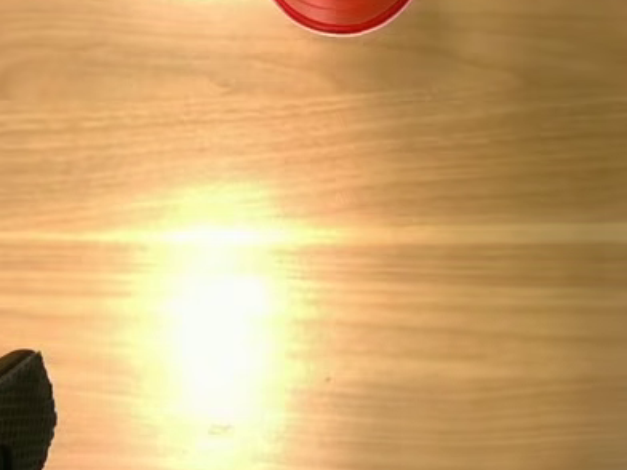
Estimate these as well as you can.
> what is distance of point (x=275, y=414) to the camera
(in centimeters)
around 37.0 cm
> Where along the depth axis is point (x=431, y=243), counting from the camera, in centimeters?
around 35.4 cm
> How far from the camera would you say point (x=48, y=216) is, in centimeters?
around 36.8 cm
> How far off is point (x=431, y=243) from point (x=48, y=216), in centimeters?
around 22.0 cm
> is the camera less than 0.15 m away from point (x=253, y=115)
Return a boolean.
false
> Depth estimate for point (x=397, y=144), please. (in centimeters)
around 34.9 cm
